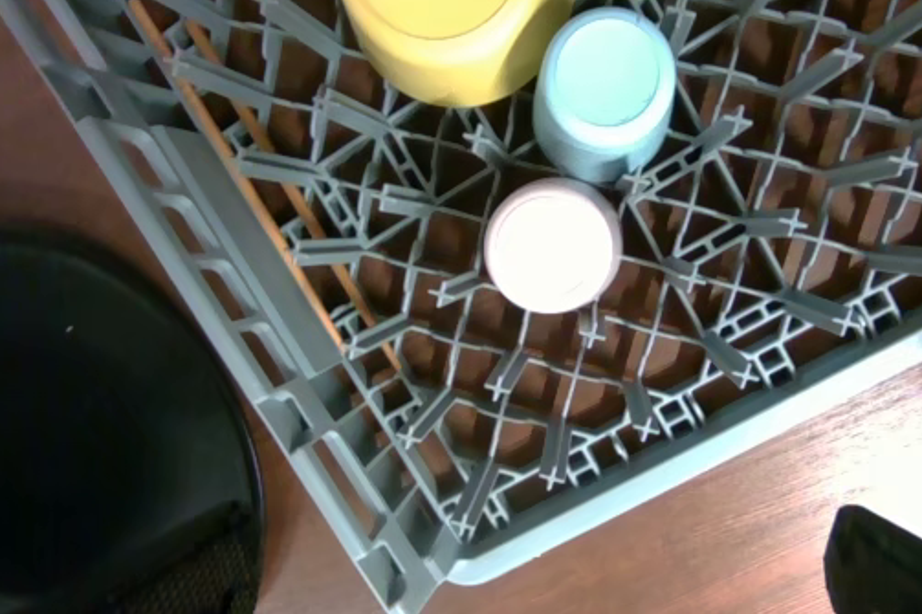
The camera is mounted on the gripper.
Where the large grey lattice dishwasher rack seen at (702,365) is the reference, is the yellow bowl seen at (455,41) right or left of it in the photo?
left

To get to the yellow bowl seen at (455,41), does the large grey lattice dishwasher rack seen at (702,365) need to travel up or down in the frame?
up

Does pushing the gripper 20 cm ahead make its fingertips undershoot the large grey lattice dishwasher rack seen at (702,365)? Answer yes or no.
yes

